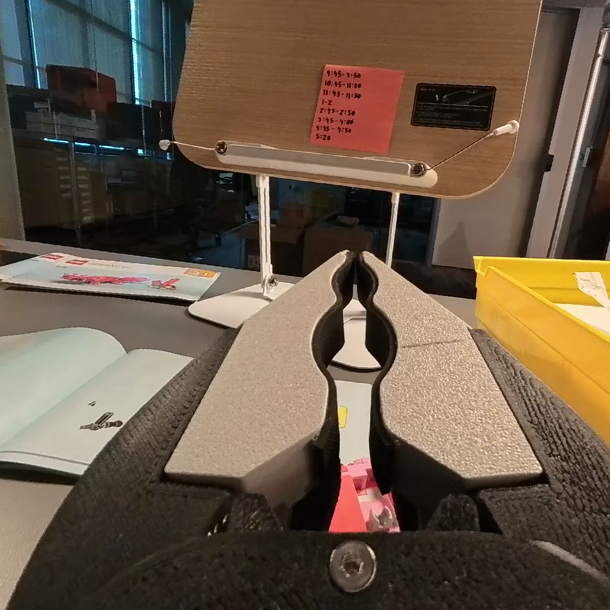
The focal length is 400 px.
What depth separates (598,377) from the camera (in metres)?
0.165

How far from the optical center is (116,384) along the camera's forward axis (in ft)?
0.937

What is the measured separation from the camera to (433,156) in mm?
338

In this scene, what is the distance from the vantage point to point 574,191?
339.9 centimetres

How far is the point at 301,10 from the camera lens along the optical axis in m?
0.380

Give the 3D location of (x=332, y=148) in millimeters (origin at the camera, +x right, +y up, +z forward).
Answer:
(30, 149, 369)

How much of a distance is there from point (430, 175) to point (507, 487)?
31.1cm

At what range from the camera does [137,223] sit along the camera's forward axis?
4262 mm

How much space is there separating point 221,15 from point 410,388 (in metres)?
0.468

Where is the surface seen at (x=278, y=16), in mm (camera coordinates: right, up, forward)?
(-22, 286, 389)

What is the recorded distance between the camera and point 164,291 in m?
0.472

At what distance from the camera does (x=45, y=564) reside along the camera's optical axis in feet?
0.199

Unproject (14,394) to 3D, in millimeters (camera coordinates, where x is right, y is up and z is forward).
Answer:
(-161, -50, 255)

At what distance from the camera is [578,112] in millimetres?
3228

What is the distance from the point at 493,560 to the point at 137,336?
0.361m

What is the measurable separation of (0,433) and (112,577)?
0.734ft
